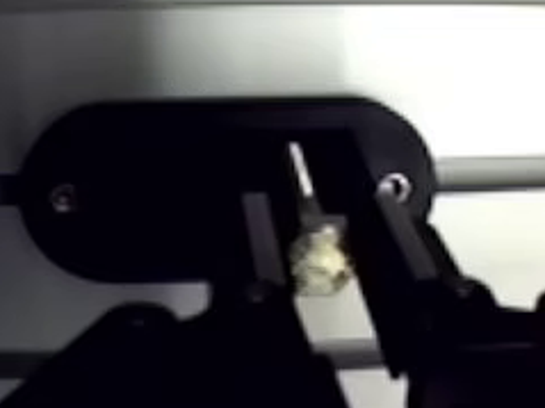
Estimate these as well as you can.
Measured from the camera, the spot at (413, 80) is 0.223 metres away.
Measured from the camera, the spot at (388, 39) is 0.220 metres away.
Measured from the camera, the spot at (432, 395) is 0.134 metres away.
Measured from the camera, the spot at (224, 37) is 0.215 metres away.
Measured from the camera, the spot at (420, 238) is 0.164 metres away.
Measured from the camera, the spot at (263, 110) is 0.215 metres away.
